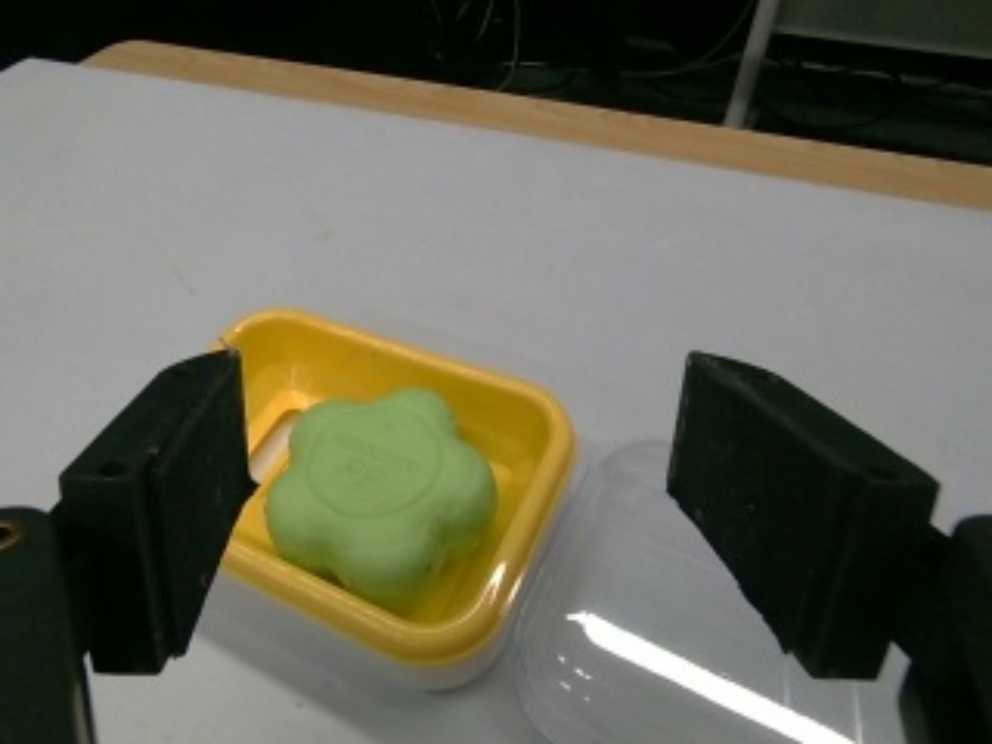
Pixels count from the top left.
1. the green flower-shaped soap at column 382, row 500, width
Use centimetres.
Roughly 6.1 centimetres.
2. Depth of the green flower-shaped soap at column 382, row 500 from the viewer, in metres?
Somewhere near 0.178 metres.
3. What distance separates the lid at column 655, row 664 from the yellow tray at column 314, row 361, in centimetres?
About 14.7 centimetres, straight-line.
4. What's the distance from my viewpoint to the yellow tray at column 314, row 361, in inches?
It's about 9.8 inches away.
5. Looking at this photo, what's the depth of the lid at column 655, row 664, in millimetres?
Approximately 186 millimetres.
